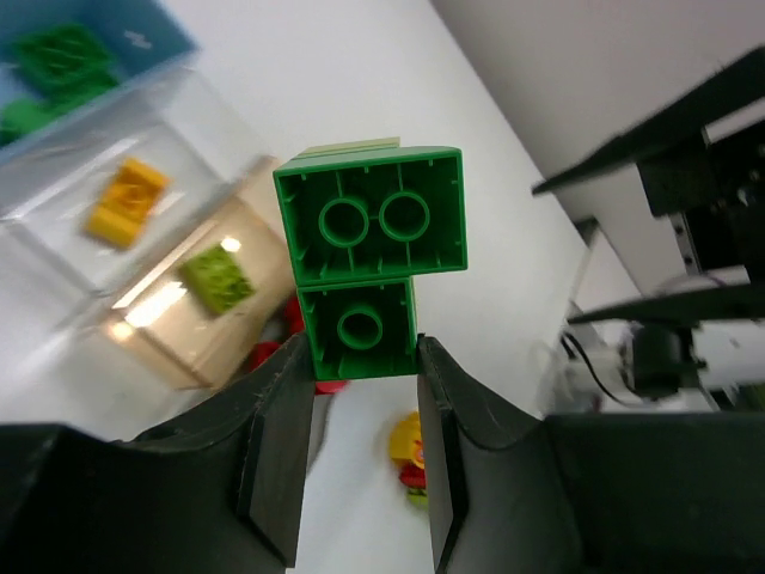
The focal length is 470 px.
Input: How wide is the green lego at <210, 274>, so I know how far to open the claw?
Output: 3.6 centimeters
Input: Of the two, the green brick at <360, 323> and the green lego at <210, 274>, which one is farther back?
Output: the green lego
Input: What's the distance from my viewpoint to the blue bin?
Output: 33.0 centimeters
